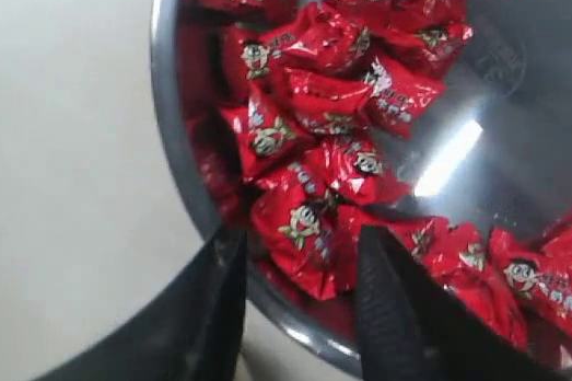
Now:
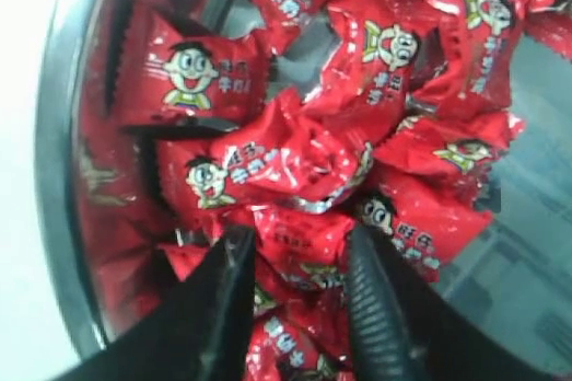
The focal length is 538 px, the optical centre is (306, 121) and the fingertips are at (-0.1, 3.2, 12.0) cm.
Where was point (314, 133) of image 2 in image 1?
[330, 15]
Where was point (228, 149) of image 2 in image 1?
[271, 36]
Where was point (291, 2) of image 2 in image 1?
out of view
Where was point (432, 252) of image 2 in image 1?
[406, 108]
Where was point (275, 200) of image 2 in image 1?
[301, 66]
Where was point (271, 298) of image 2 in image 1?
[293, 130]
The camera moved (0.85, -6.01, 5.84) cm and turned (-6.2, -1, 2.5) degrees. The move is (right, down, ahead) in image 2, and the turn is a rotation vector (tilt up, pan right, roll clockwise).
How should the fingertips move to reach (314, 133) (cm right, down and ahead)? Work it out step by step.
In image 1: (330, 15)
Lens distortion: small
Corrected for the turn = (330, 15) rotated by (6.2, 1, -2.5) degrees = (334, -48)
Disparity in y = -48 − 133 = -181 px
Pixels from centre = -48 − 121 = -169 px
Depth = (focal length × move down − pixels from centre × move ahead) ÷ disparity = (538 × (-6.01) − (-169) × 5.84) ÷ (-181) = (-3233.38 − (-986.96)) ÷ (-181) = -2246.42 ÷ (-181) = 12.4 cm
Right of the camera = (x − centre x) × depth ÷ focal length = (314 − 306) × 12.4 ÷ 538 = 0.2 cm
Down from the camera = (y − centre y) × depth ÷ focal length = (133 − 121) × 12.4 ÷ 538 = 0.3 cm
From the fingertips = (right, down, depth) − fingertips = (0.2, 0.3, 12.4) − (-0.1, 3.2, 12.0) = (0.3, -2.9, 0.4) cm
If I closed now, would that point be between the fingertips? no
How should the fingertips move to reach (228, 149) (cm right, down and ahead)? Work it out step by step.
In image 1: (271, 36)
Lens distortion: small
Corrected for the turn = (271, 36) rotated by (6.2, 1, -2.5) degrees = (275, -23)
Disparity in y = -23 − 149 = -172 px
Pixels from centre = -23 − 121 = -144 px
Depth = (focal length × move down − pixels from centre × move ahead) ÷ disparity = (538 × (-6.01) − (-144) × 5.84) ÷ (-172) = (-3233.38 − (-840.96)) ÷ (-172) = -2392.42 ÷ (-172) = 13.9 cm
Right of the camera = (x − centre x) × depth ÷ focal length = (228 − 306) × 13.9 ÷ 538 = -2.0 cm
Down from the camera = (y − centre y) × depth ÷ focal length = (149 − 121) × 13.9 ÷ 538 = 0.7 cm
From the fingertips = (right, down, depth) − fingertips = (-2.0, 0.7, 13.9) − (-0.1, 3.2, 12.0) = (-1.9, -2.5, 1.9) cm
If I closed now, would that point be between the fingertips? no
